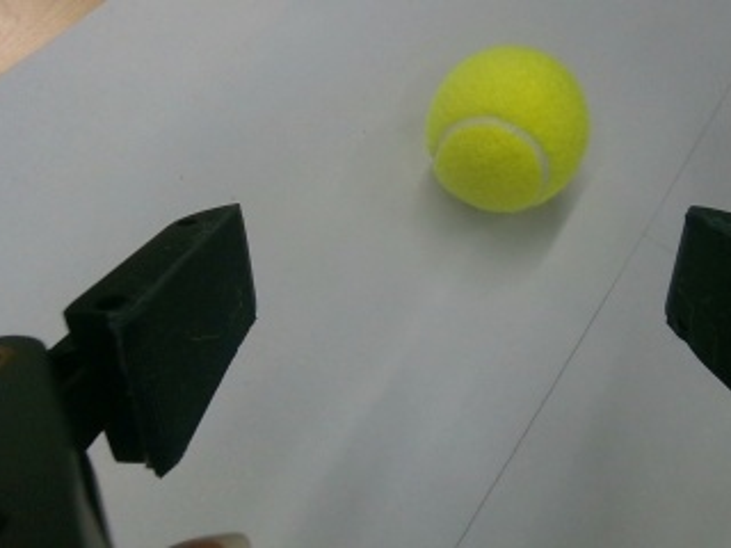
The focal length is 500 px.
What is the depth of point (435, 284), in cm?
21.6
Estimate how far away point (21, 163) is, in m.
0.22
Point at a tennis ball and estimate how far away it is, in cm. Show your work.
Pixel: (508, 119)
Opposite edges: (507, 46), (507, 211)
Size in the image = 211 - 46 = 165 px
True size ≈ 6.2 cm
Depth = focal length × true size / size in the image = 500 × 6.2 / 165 = 18.8 cm
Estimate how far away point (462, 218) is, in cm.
22.9
